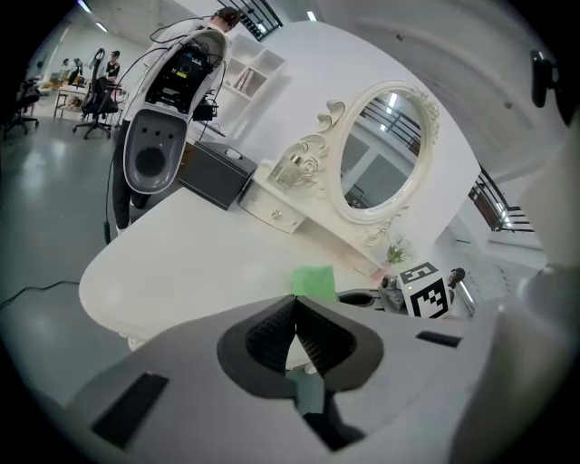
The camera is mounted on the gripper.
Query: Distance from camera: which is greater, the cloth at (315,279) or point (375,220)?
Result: point (375,220)
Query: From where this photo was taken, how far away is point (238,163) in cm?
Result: 25.7
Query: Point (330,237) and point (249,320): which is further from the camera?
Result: point (330,237)
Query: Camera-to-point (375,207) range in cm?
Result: 60.7
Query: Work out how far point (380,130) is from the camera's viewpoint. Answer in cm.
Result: 234.9
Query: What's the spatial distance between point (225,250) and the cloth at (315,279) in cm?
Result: 15.3
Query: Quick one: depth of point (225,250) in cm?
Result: 19.9
